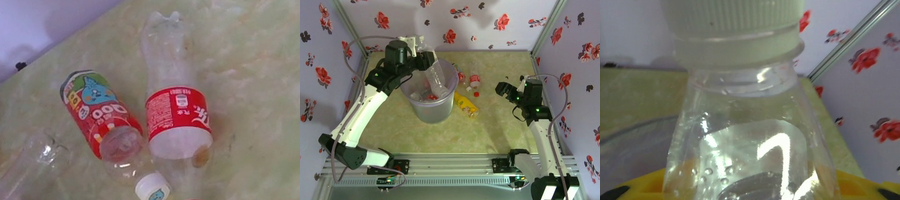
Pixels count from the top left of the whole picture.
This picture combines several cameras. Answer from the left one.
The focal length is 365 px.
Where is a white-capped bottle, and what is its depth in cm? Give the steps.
Position in the image: (104, 125)
Edges: (94, 154), (137, 123)
Span in the image = √((137 − 94)² + (154 − 123)²) = 53 px
True span ≈ 5.8 cm
Depth = focal length × true span ÷ span in the image = 365 × 5.8 ÷ 53 = 39.9 cm
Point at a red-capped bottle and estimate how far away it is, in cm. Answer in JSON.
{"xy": [176, 116], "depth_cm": 33.5}
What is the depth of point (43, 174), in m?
0.471
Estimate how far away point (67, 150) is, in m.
0.464
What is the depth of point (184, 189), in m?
0.358
